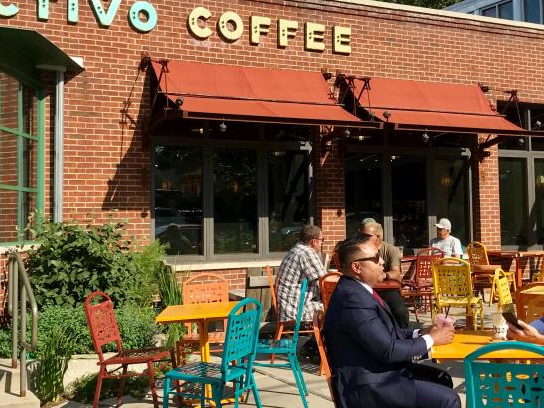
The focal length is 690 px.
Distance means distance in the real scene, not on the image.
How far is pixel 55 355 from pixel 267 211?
4398mm

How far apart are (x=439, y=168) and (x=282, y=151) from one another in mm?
2836

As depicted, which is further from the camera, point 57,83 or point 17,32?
point 57,83

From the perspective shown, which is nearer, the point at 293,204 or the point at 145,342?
the point at 145,342

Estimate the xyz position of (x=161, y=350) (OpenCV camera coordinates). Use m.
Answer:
(-0.91, 1.20, 5.65)

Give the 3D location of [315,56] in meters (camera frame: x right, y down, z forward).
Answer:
(0.63, -2.16, 9.98)

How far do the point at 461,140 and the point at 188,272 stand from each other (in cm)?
508

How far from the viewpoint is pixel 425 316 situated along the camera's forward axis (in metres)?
9.93

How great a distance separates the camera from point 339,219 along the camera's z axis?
10.1 m

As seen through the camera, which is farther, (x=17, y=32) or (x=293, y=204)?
(x=293, y=204)

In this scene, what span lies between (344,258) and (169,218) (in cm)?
556

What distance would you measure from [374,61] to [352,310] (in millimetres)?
7320

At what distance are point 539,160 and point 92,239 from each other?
8080 mm

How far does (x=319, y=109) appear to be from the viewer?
29.6ft

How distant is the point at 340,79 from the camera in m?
9.95

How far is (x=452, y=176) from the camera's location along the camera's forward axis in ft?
36.7

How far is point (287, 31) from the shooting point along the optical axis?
978cm

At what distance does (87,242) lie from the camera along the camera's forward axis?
748 centimetres

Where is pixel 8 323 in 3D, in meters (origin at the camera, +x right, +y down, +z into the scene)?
(-2.79, 1.26, 7.29)

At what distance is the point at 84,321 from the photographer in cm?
691

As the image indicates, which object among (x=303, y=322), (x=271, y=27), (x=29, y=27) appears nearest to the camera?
(x=303, y=322)

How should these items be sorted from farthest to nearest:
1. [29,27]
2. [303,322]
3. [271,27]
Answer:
[271,27] → [29,27] → [303,322]

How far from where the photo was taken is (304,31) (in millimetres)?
9914
